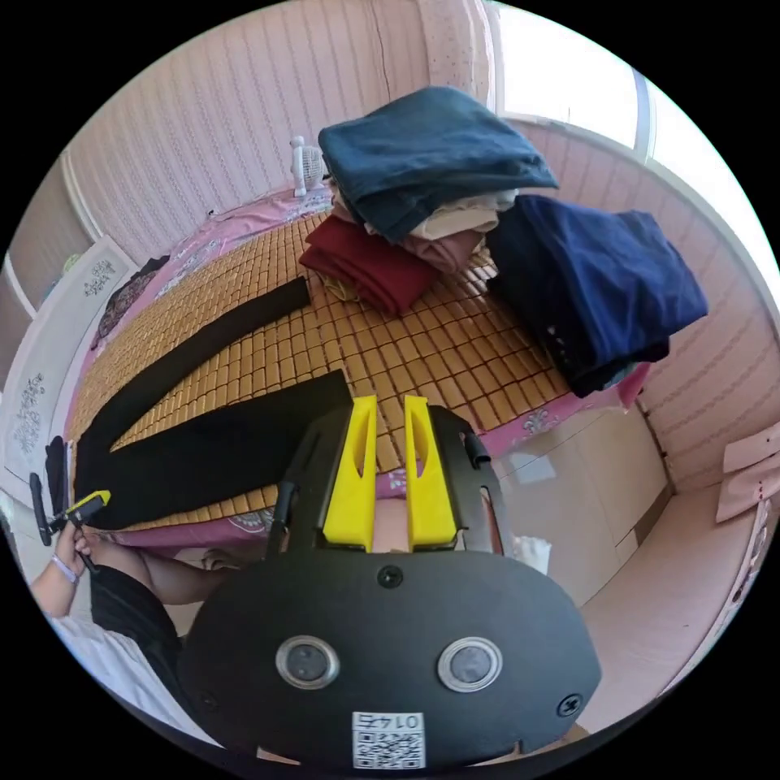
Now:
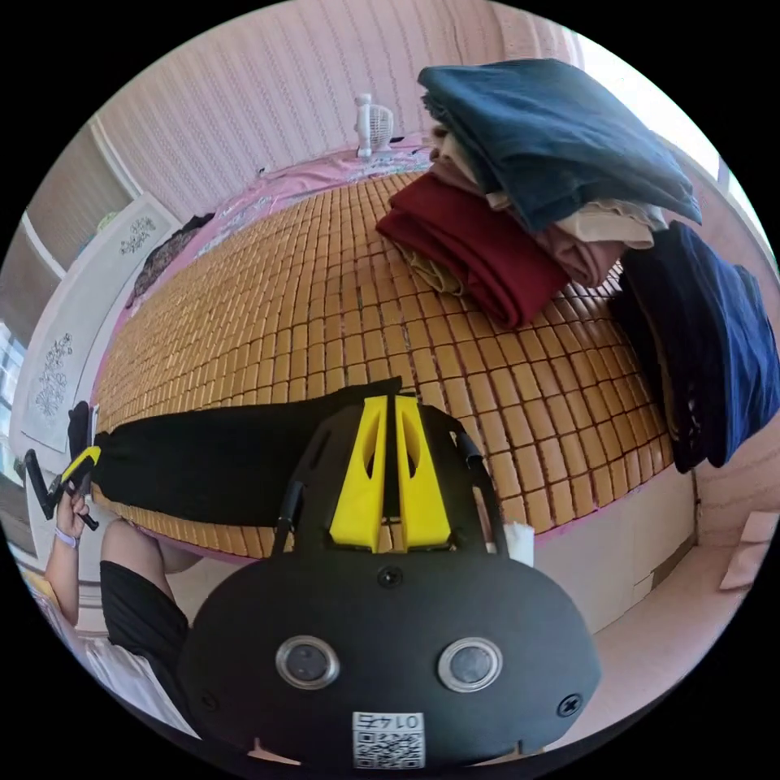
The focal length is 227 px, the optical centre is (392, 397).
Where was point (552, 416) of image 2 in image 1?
[430, 369]
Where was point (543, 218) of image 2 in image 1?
[397, 233]
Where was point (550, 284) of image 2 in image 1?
[421, 278]
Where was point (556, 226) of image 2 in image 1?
[410, 235]
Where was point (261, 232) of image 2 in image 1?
[213, 272]
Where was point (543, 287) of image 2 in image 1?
[414, 281]
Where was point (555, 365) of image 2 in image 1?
[432, 335]
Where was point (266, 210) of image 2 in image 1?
[216, 252]
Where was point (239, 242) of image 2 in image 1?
[195, 282]
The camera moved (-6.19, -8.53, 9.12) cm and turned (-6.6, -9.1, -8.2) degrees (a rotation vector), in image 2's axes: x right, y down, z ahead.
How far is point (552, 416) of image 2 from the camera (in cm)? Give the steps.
Match in image 1: (430, 369)
Lens distortion: too large to triangulate
Depth by eye ≈ 21.0 cm
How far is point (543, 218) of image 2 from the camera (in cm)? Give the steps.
Match in image 1: (397, 233)
Lens distortion: too large to triangulate
Depth by eye ≈ 15.1 cm
